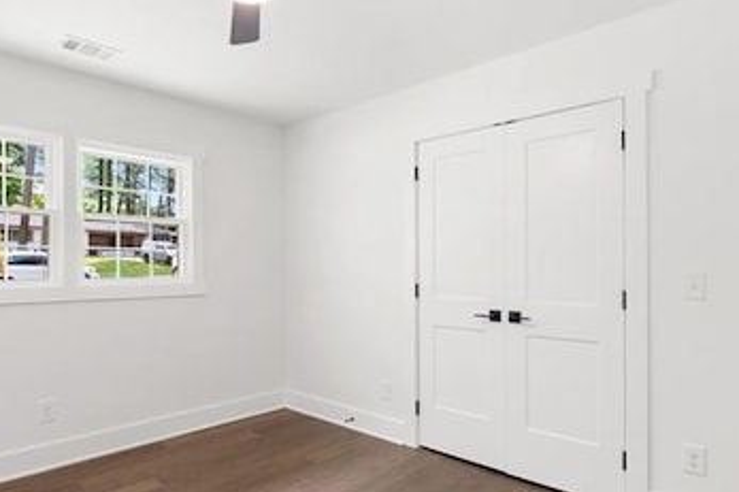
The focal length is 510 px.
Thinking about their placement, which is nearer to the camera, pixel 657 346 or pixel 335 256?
pixel 657 346

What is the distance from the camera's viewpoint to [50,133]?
331cm

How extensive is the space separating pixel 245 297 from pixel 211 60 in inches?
80.6

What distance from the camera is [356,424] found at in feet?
13.3

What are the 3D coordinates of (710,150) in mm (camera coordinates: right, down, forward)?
(1624, -450, 2582)

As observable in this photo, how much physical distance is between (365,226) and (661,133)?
2.12m

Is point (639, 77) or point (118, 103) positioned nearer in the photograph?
point (639, 77)

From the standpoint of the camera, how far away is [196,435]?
385 cm

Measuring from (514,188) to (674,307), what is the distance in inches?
43.2

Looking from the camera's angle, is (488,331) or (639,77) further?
(488,331)

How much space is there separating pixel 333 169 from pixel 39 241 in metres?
2.27

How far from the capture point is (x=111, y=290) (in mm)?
3585

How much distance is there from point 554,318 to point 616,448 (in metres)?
0.76

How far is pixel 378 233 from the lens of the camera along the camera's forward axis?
159 inches

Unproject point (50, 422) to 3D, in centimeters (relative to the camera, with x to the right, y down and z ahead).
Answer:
(-211, 117, 319)

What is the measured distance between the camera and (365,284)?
412 centimetres

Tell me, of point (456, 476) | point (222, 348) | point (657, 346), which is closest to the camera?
point (657, 346)

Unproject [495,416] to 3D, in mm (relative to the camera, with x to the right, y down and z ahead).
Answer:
(795, 1109, 3303)

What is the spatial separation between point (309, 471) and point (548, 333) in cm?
172

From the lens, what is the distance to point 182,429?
153 inches

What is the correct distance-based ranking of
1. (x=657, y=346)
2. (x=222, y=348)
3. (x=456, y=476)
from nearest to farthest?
1. (x=657, y=346)
2. (x=456, y=476)
3. (x=222, y=348)

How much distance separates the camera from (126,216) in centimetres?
379

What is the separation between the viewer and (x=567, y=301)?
303cm
